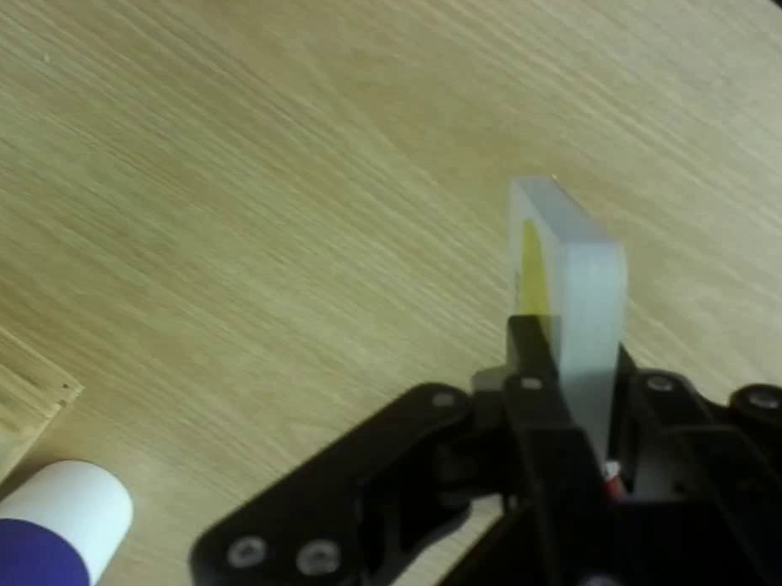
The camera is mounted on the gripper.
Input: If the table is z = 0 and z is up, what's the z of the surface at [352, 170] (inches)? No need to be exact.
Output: 0 inches
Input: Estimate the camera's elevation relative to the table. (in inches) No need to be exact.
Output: 13 inches
